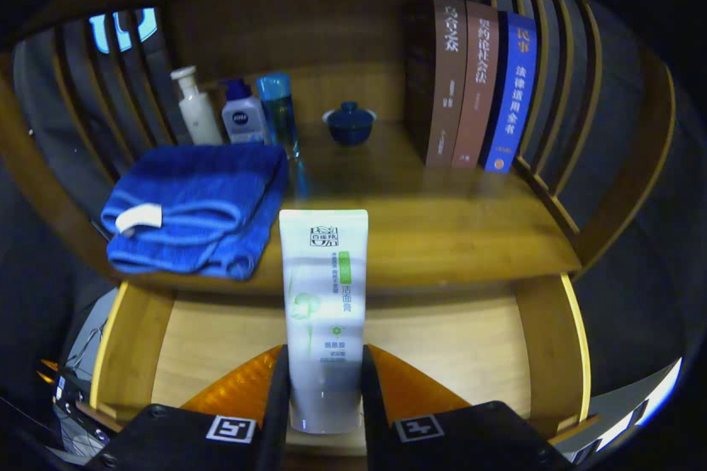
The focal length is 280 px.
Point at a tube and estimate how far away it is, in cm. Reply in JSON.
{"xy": [324, 305], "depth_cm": 12.5}
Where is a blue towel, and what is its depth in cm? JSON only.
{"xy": [193, 208], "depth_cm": 22.8}
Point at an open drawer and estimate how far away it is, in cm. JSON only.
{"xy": [457, 348], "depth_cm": 28.8}
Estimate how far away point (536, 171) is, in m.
0.278
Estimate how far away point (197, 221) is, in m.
0.231
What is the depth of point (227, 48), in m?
0.325
